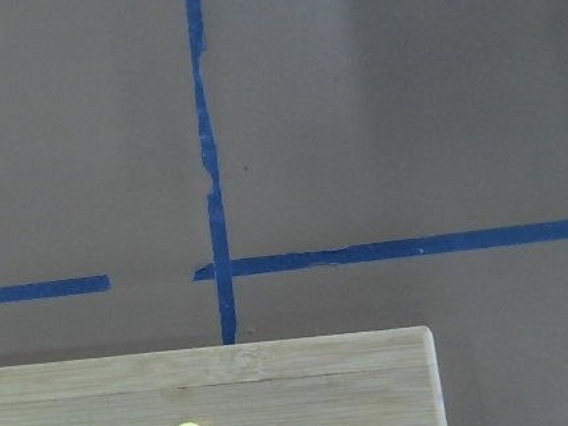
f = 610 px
Input: I'm checking: the point at (303, 98) further than 0.1 m from the camera?
Output: Yes.
Input: Can you estimate how far the point at (361, 178) is from the point at (424, 291)?
Output: Roughly 0.071 m.
Input: How far does the point at (333, 40) lie from the point of view of this shot?
Output: Roughly 0.355 m.
Input: I want to know how far the point at (7, 149) is from the camera.
Output: Roughly 0.389 m.
